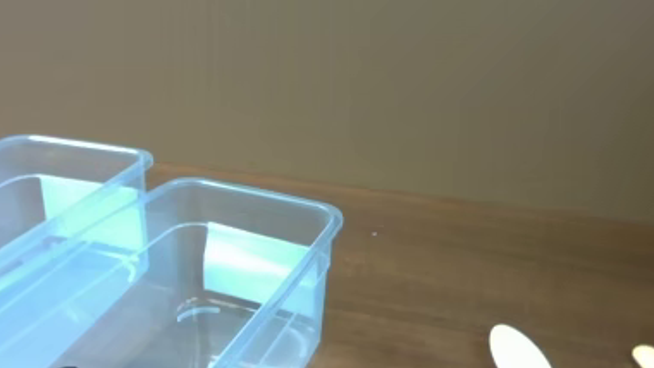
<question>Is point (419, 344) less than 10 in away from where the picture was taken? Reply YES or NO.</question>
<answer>NO</answer>
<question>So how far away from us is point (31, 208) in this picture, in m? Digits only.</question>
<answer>0.481</answer>
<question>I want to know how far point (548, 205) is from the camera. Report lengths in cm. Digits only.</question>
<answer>60.6</answer>
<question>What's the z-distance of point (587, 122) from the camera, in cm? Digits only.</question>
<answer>56.0</answer>
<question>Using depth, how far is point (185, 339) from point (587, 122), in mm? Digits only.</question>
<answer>439</answer>
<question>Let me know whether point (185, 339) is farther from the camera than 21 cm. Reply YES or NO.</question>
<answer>YES</answer>
